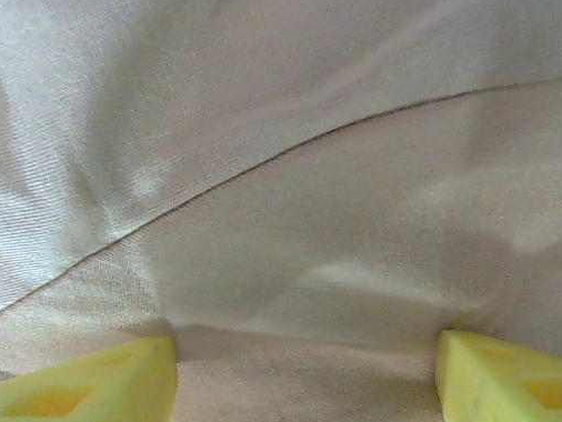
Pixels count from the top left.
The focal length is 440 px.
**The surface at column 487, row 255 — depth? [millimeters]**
~88 mm

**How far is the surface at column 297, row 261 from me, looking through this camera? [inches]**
~3.7 in

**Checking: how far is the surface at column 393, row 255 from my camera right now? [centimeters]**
~9.2 cm

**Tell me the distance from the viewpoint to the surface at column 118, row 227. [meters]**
~0.092 m

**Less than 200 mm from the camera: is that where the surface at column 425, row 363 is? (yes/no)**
yes

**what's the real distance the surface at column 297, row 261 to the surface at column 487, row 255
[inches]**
~1.6 in

